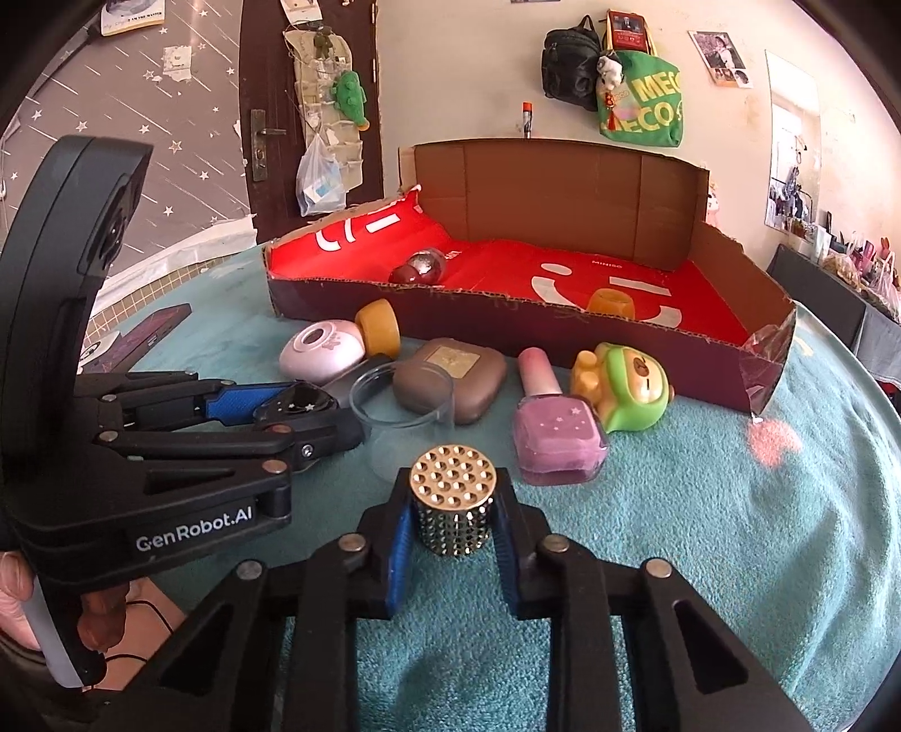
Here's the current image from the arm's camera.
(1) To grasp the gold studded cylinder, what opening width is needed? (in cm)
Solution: 2.3 centimeters
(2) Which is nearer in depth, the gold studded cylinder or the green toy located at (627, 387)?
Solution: the gold studded cylinder
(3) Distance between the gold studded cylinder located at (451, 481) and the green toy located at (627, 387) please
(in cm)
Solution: 8.6 centimeters
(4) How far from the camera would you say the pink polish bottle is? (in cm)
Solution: 12.4 centimeters
